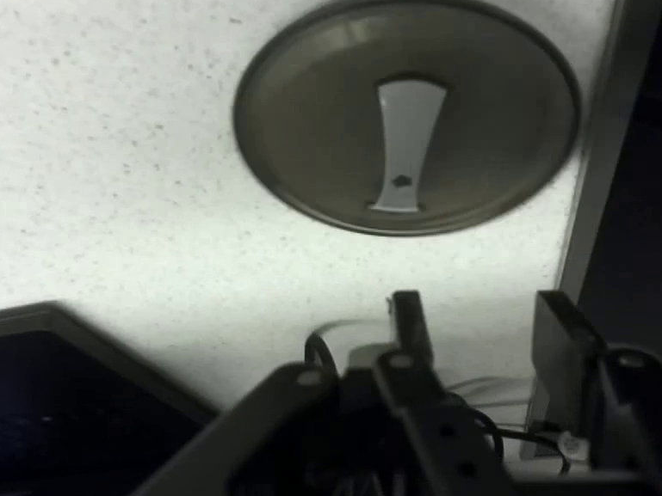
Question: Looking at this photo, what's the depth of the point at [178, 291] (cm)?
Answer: 31.5 cm.

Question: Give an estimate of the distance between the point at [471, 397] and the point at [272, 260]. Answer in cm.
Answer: 21.6 cm.

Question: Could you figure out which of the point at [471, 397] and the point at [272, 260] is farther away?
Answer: The point at [471, 397].

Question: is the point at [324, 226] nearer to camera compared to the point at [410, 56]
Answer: Nope.

